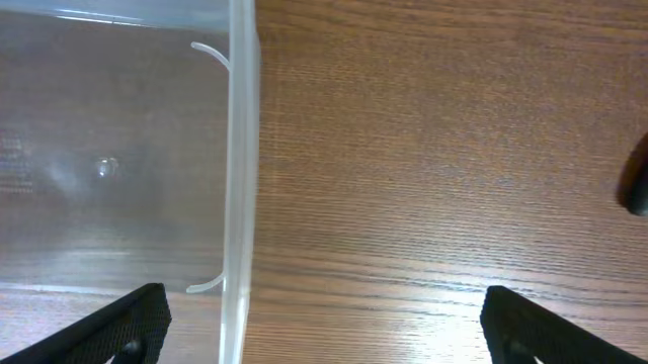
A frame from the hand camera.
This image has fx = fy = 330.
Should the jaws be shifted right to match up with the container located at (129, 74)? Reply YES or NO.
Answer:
NO
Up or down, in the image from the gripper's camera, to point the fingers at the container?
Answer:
up
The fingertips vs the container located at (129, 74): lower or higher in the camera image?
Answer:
lower
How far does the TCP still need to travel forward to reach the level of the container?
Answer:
about 0.118 meters
